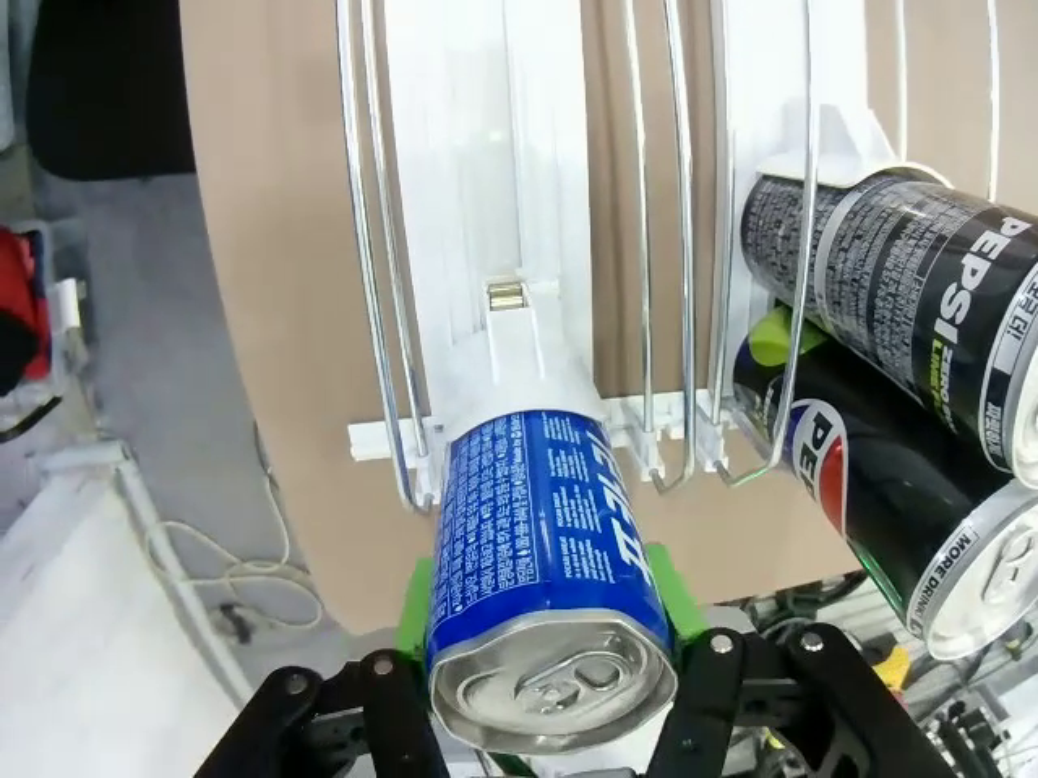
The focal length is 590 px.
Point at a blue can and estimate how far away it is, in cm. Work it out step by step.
Location: (542, 517)
Endpoints: (432, 594), (650, 567)
Size in pixels = sqrt((650 - 432)**2 + (594 - 567)**2) = 220 px
Actual size ~ 4.6 cm
Depth = focal length * actual size / size in pixels = 590 * 4.6 / 220 = 12.3 cm
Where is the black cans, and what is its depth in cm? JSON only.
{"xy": [902, 324], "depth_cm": 11.4}
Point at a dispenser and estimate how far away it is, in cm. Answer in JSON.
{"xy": [487, 242], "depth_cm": 20.4}
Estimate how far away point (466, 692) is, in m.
0.11
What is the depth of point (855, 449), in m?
0.15
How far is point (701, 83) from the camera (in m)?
0.18
